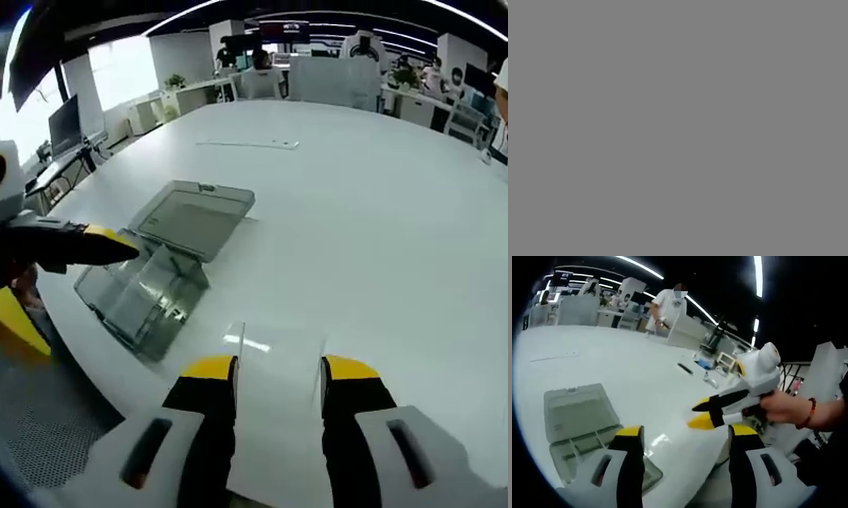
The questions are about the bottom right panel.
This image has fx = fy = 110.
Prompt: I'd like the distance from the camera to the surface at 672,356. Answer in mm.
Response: ~830 mm.

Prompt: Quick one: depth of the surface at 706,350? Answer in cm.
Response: ~192.7 cm.

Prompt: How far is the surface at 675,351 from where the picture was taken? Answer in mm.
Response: ~1009 mm.

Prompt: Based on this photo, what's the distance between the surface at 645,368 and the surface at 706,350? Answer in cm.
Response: ~161.9 cm.

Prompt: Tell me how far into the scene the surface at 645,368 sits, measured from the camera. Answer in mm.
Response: ~473 mm.

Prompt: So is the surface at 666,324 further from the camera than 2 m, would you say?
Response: No.

